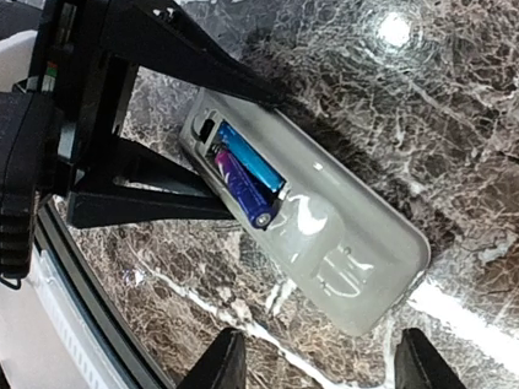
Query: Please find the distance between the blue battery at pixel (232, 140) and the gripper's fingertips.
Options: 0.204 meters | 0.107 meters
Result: 0.107 meters
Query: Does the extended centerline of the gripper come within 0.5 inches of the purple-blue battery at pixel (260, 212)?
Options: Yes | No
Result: No
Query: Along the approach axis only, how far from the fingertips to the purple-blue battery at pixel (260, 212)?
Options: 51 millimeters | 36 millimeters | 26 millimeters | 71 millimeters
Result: 71 millimeters
